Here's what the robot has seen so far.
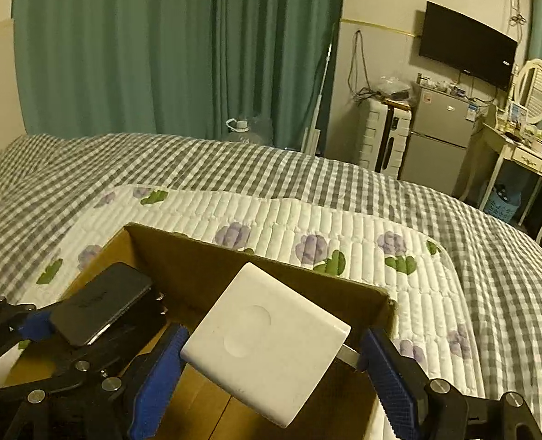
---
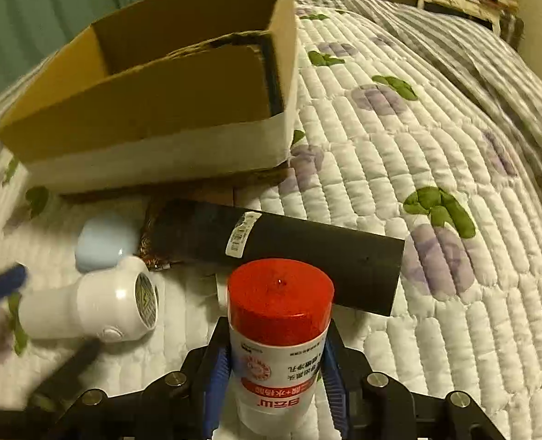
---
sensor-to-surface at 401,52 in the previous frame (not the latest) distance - 156.8 cm.
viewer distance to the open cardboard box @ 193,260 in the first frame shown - 21.7 cm.
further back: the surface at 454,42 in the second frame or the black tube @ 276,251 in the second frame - The surface at 454,42 in the second frame.
